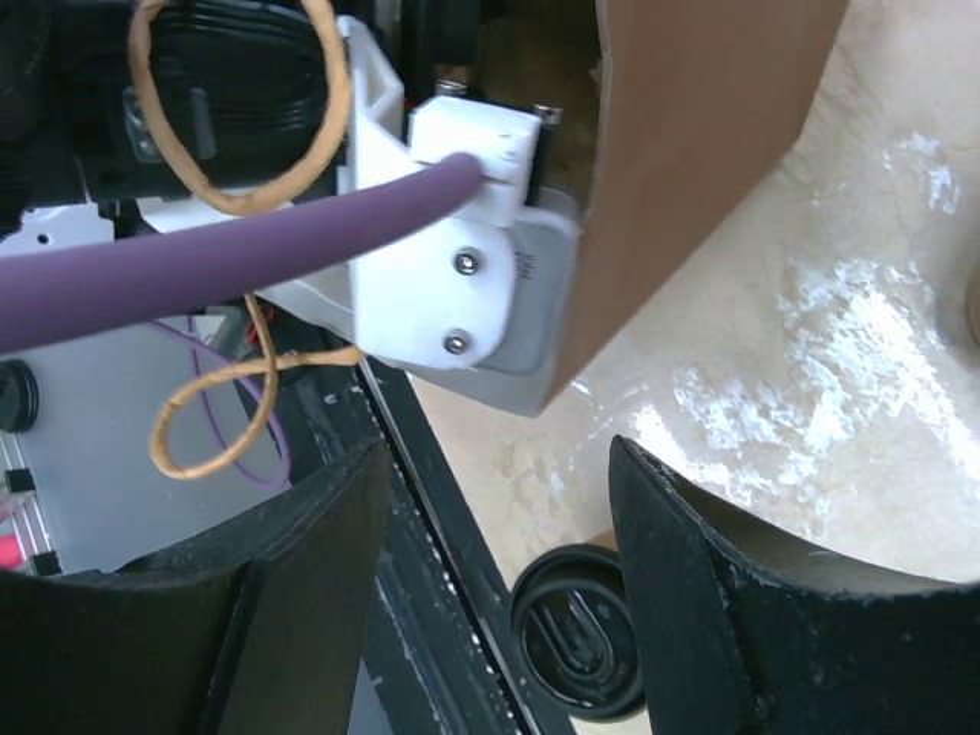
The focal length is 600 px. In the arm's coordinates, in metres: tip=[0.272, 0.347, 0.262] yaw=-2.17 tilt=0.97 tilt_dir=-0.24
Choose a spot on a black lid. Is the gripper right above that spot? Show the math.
Black lid: at (570, 613)
Spot straight below the gripper: (685, 406)
Gap right in the picture ≈ -0.037 m
Gap up in the picture ≈ -0.099 m
Picture right, in the arm's axes = (cos(yaw), sin(yaw)) = (cos(-2.17), sin(-2.17)) = (-0.564, -0.826)
Picture up, in the arm's axes = (-sin(yaw), cos(yaw)) = (0.826, -0.564)
Move = gap right · picture right + gap up · picture up = -0.037 · (-0.564, -0.826) + (-0.099) · (0.826, -0.564) = (-0.061, 0.086) m
Goal = tip + move = (0.272, 0.347) + (-0.061, 0.086) = (0.211, 0.433) m
Length of the move = √((-0.061)² + 0.086²) = 0.105 m
Lined up (within 0.02 m)? 0.105 ≥ 0.02, so no
